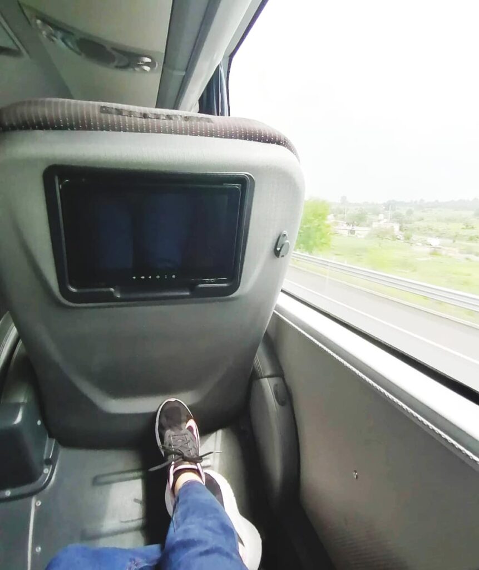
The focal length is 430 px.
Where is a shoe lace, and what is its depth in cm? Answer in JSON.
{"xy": [179, 456], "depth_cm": 81.2}
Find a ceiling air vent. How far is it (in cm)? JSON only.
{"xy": [93, 47], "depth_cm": 117.3}
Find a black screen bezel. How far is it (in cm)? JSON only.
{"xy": [149, 180], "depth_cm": 59.1}
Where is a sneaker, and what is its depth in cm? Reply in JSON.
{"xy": [177, 440], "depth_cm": 81.9}
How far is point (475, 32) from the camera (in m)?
0.59
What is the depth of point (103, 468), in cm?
85.3
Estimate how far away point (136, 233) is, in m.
0.63
